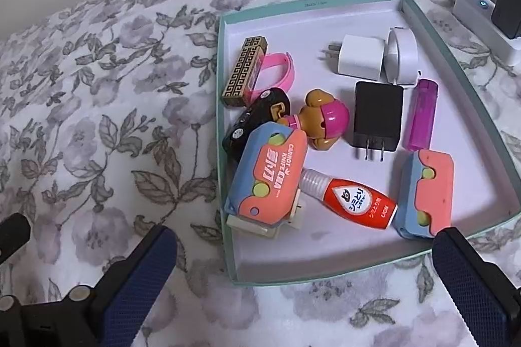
- the black charger at (377,118) maximum length: 2.6 inches.
- point-to-point distance the red bottle at (354,198)–the gold patterned block at (244,73): 5.7 inches.
- farther of the black charger at (377,118) and the white charger at (359,58): The white charger.
- more remote of the shallow teal-rimmed box and the red bottle: The shallow teal-rimmed box.
- spatial distance the white charger at (359,58) to the white power strip at (483,19): 7.2 inches.
- the black charger at (377,118) est. width: 1.6 inches.
